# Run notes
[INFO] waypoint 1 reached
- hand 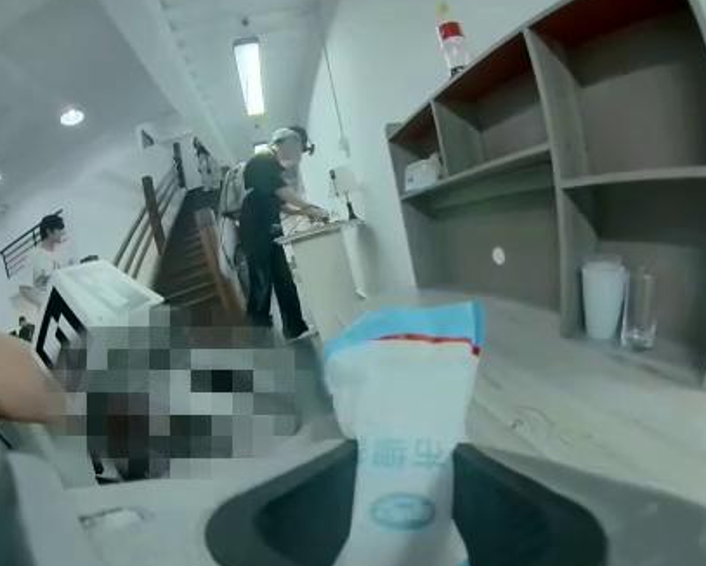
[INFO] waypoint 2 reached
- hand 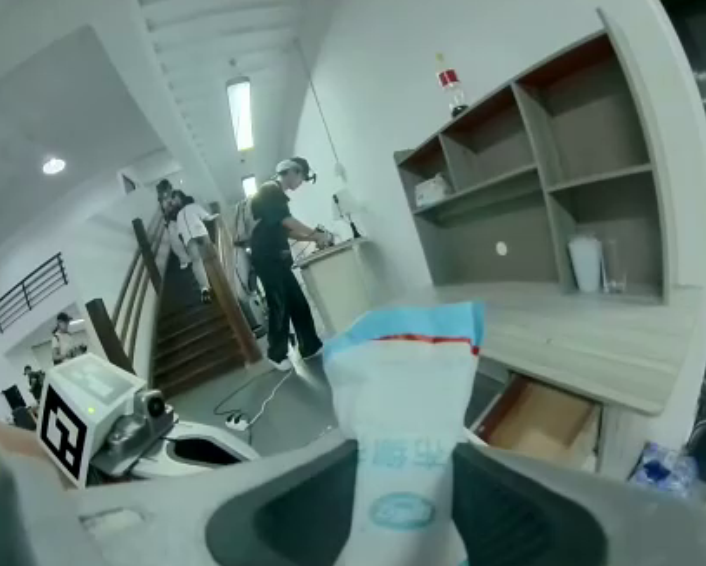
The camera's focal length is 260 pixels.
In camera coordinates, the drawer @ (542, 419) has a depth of 370 mm.
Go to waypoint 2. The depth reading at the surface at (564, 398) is 363 mm.
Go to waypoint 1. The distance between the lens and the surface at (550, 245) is 489 mm.
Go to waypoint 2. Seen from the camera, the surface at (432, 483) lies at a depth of 82 mm.
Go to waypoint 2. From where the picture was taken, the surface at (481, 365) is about 530 mm away.
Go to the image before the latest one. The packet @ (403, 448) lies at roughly 95 mm from the camera.
